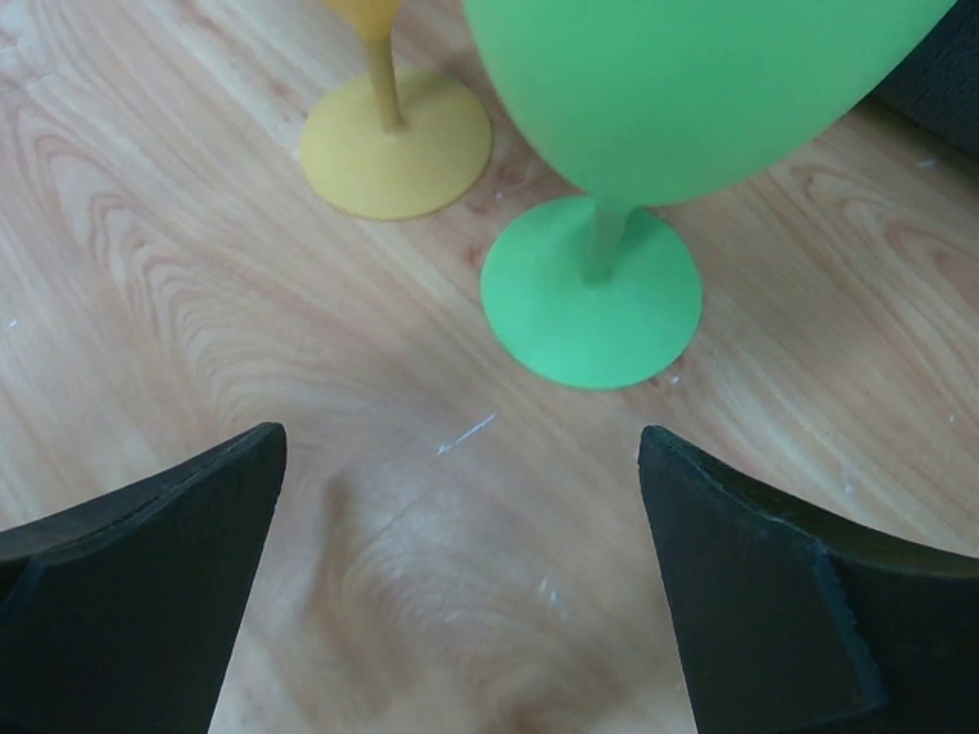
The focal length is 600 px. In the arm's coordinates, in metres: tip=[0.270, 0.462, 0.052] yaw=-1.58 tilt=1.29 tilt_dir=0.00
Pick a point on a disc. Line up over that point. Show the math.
Disc: at (606, 335)
Going straight down, the gripper lands at: (466, 475)
Gap right in the picture ~ 0.046 m
Gap up in the picture ~ 0.045 m
Picture right, in the arm's axes = (cos(yaw), sin(yaw)) = (cos(-1.58), sin(-1.58)) = (-0.009, -1.000)
Picture up, in the arm's axes = (-sin(yaw), cos(yaw)) = (1.000, -0.009)
Move = gap right * picture right + gap up * picture up = 0.046 * (-0.009, -1.000) + 0.045 * (1.000, -0.009) = (0.045, -0.046) m
Target = tip + move = (0.270, 0.462) + (0.045, -0.046) = (0.315, 0.416) m
Distance to move = sqrt(0.045**2 + (-0.046)**2) = 0.064 m
Lined up before moving (within 0.02 m)? 0.064 >= 0.02, so no
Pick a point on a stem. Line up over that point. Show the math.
Stem: at (378, 54)
Going straight down, the gripper lands at: (466, 475)
Gap right in the picture ~ -0.026 m
Gap up in the picture ~ 0.118 m
Picture right, in the arm's axes = (cos(yaw), sin(yaw)) = (cos(-1.58), sin(-1.58)) = (-0.009, -1.000)
Picture up, in the arm's axes = (-sin(yaw), cos(yaw)) = (1.000, -0.009)
Move = gap right * picture right + gap up * picture up = -0.026 * (-0.009, -1.000) + 0.118 * (1.000, -0.009) = (0.118, 0.025) m
Target = tip + move = (0.270, 0.462) + (0.118, 0.025) = (0.388, 0.487) m
Distance to move = sqrt(0.118**2 + 0.025**2) = 0.121 m
Lined up before moving (within 0.02 m)? 0.121 >= 0.02, so no
